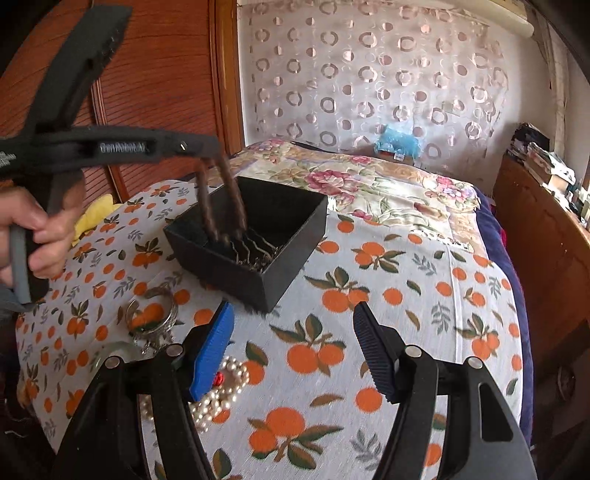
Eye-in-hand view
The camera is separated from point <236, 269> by 172 millimeters.
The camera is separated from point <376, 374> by 78 millimeters.
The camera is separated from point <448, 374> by 60 millimeters.
